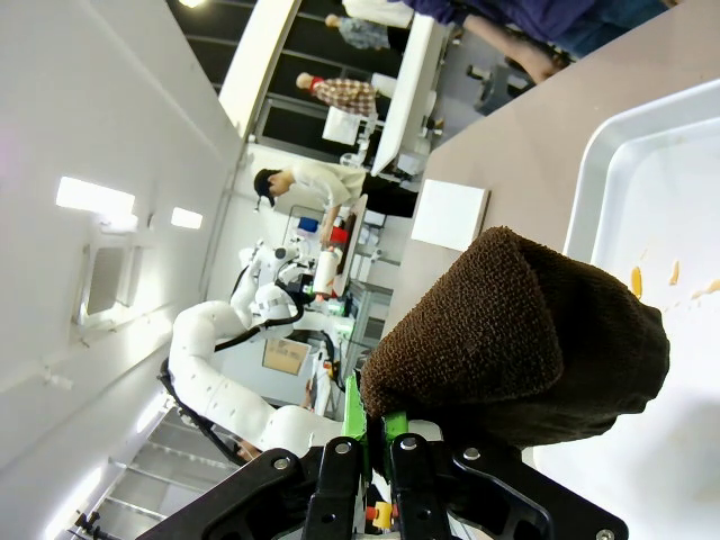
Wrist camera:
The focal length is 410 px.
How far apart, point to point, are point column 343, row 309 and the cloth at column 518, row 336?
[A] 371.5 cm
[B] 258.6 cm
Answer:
[B]
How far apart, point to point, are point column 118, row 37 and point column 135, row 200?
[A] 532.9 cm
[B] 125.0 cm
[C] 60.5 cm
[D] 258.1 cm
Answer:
[B]
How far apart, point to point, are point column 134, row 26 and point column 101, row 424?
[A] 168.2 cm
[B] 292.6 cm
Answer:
[B]
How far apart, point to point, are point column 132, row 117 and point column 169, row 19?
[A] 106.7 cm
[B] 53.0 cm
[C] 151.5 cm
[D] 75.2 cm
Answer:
[D]
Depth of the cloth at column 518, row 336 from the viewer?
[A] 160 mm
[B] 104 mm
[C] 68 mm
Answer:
[B]
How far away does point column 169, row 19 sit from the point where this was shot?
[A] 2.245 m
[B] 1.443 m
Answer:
[A]
